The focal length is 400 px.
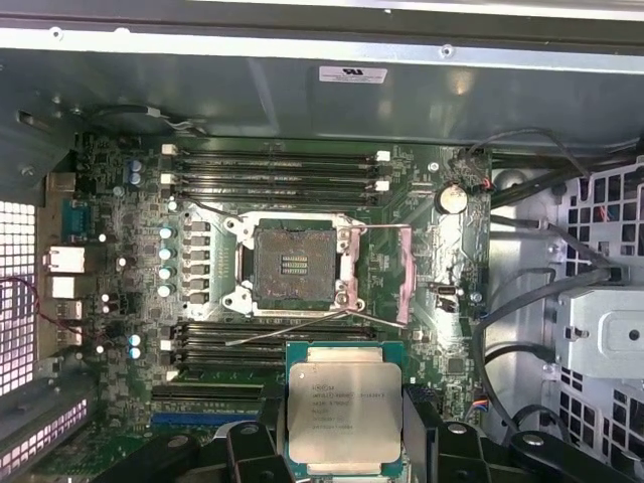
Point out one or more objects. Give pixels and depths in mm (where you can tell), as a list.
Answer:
- thin metal lever (286, 331)
- socket (294, 264): 289 mm
- cpu (345, 411): 146 mm

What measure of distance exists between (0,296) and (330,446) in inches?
8.14

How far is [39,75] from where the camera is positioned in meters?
0.177

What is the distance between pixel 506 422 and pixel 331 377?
0.203 m

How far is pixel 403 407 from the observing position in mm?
143

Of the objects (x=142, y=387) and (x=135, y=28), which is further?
(x=142, y=387)

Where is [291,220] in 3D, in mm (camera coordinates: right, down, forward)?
(-22, -19, 290)

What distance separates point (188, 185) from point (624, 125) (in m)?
0.283

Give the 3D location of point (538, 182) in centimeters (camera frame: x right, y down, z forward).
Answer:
(16.6, -4.9, 30.3)

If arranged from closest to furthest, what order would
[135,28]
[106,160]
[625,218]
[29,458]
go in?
1. [135,28]
2. [29,458]
3. [625,218]
4. [106,160]

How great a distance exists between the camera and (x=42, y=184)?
25.7 centimetres

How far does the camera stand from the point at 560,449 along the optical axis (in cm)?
9.8

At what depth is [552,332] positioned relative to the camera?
313 mm

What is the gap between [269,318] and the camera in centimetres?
29.2

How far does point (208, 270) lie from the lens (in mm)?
289

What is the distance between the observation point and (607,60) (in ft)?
0.481

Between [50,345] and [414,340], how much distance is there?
0.253 m

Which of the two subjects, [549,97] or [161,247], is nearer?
[549,97]
